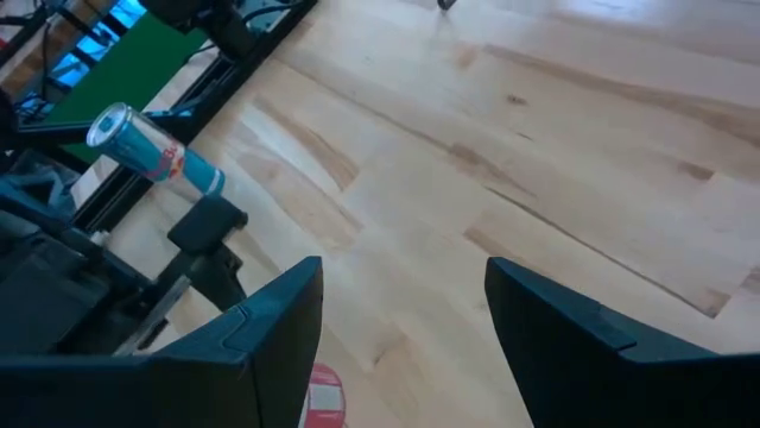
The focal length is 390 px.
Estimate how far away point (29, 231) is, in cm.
21.4
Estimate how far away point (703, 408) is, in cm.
4.5
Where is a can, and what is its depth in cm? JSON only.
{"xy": [125, 136], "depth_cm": 36.8}
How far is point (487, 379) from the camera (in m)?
0.261
